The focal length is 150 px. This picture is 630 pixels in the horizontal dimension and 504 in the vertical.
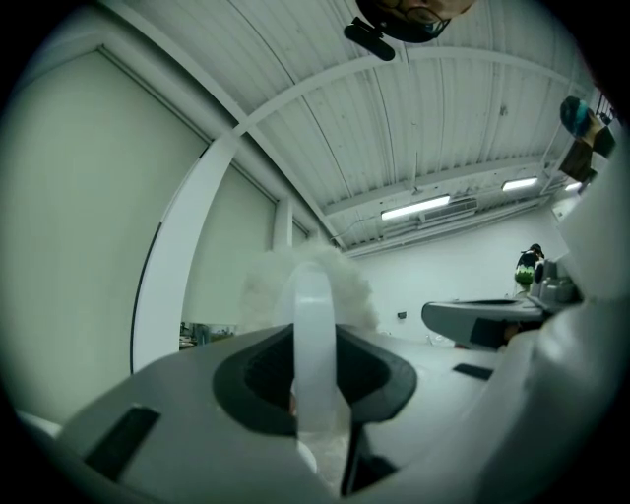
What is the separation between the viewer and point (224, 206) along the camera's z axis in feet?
3.598

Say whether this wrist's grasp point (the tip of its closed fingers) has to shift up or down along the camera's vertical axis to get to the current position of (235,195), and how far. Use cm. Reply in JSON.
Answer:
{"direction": "up", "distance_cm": 55.7}

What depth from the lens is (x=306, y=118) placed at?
47.02 inches

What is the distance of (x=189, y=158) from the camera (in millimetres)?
822

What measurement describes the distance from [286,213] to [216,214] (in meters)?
0.816

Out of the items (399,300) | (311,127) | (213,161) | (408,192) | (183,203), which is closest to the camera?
(183,203)

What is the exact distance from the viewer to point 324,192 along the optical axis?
213.5cm

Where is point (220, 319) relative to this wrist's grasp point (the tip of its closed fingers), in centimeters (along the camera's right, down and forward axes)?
(-62.7, 40.7, 72.7)

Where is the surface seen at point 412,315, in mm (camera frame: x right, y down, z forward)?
(1941, 1294, 2476)

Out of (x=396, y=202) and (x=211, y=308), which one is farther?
(x=396, y=202)

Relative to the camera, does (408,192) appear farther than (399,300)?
No

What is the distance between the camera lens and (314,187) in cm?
204.0

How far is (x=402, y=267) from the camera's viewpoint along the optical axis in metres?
2.909

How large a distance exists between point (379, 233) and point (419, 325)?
213.3 centimetres

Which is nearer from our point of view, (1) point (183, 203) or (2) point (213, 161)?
(1) point (183, 203)

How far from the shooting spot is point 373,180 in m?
1.957

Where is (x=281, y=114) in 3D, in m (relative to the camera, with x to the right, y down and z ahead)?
(-0.325, -1.321, 1.128)

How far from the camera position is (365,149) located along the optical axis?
1.526 meters

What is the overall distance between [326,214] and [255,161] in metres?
1.336

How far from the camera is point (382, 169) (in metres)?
1.782

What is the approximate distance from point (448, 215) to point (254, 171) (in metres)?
3.354

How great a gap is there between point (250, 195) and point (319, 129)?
3.306 feet

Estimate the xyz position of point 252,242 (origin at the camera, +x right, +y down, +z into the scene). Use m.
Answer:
(-0.571, -0.069, 1.306)

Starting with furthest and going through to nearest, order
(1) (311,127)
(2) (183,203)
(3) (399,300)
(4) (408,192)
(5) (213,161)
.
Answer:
(3) (399,300) → (4) (408,192) → (1) (311,127) → (5) (213,161) → (2) (183,203)

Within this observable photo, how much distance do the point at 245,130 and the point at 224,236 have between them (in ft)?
3.300

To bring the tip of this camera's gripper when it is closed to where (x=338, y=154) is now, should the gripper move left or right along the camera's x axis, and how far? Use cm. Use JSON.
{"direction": "right", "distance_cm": 27.6}

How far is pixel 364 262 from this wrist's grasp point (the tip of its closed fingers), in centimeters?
342.7
